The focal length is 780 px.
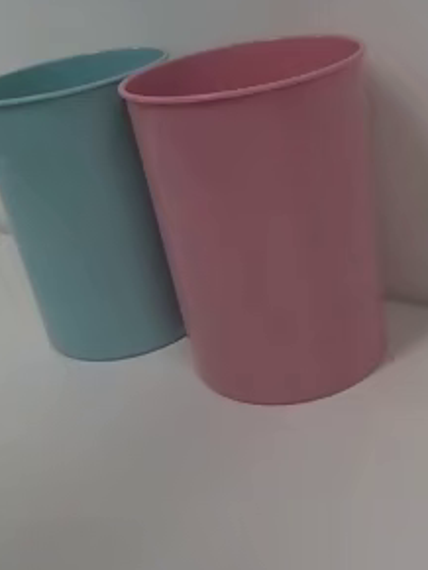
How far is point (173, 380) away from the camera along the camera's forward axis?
59.2 centimetres

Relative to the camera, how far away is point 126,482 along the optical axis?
0.497 meters

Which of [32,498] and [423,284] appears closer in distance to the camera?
[32,498]

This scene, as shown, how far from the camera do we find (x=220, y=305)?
0.520m

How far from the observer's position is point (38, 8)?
0.743 metres

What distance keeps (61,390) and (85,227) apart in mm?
131

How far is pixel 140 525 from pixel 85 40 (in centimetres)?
46.3

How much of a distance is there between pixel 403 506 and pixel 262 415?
0.128m

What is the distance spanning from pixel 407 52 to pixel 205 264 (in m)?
0.209

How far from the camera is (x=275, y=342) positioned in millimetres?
518

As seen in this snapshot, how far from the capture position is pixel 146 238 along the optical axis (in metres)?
0.591

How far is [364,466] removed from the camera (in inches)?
18.37

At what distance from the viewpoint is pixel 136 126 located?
19.55 inches

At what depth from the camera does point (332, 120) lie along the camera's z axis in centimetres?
46.1

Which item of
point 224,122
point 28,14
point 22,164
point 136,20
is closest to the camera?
point 224,122

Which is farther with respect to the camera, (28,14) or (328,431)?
(28,14)

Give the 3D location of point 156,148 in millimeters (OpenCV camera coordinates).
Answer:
(-36, -86, 483)

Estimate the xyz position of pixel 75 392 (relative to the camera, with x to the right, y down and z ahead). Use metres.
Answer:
(-0.107, 0.082, 0.603)

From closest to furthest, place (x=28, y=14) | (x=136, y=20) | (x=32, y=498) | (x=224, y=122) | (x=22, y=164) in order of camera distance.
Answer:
(x=224, y=122), (x=32, y=498), (x=22, y=164), (x=136, y=20), (x=28, y=14)

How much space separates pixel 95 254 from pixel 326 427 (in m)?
0.217

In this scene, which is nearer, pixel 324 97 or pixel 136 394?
pixel 324 97

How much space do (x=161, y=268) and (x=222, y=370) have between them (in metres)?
0.105

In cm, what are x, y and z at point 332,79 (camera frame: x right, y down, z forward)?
(7.0, -12.1, 44.9)
